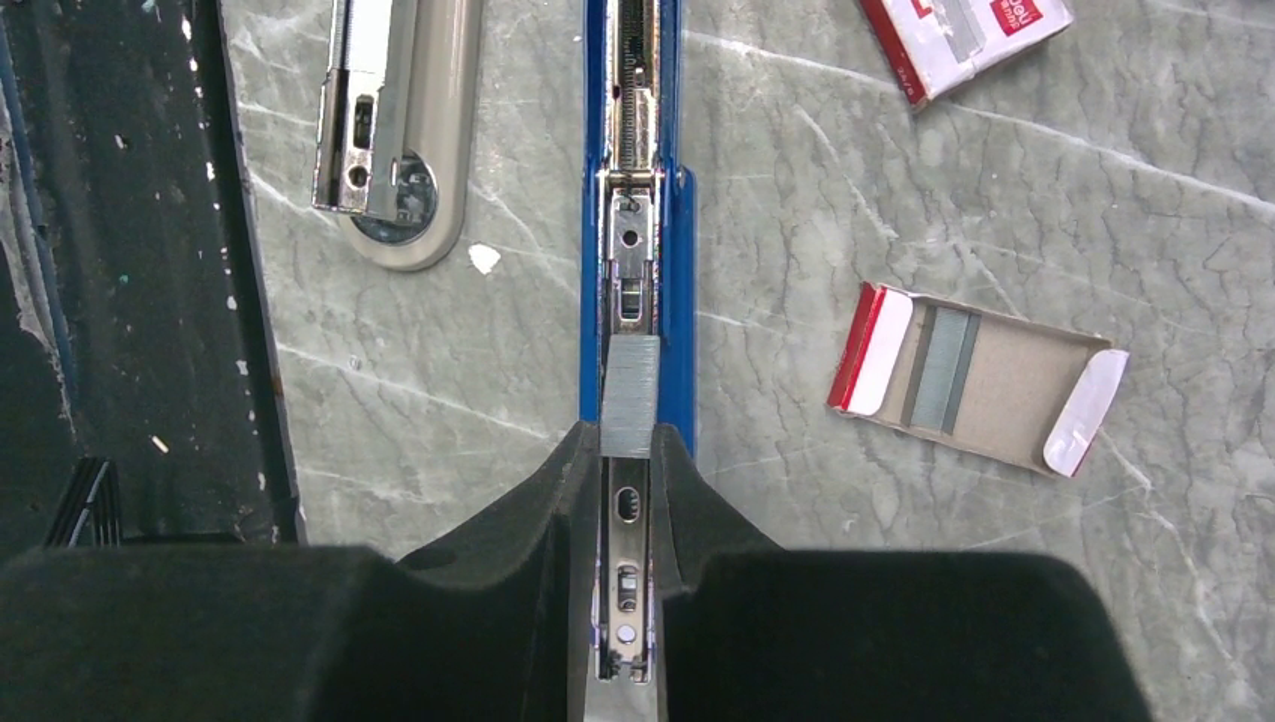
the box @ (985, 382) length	0.072 m
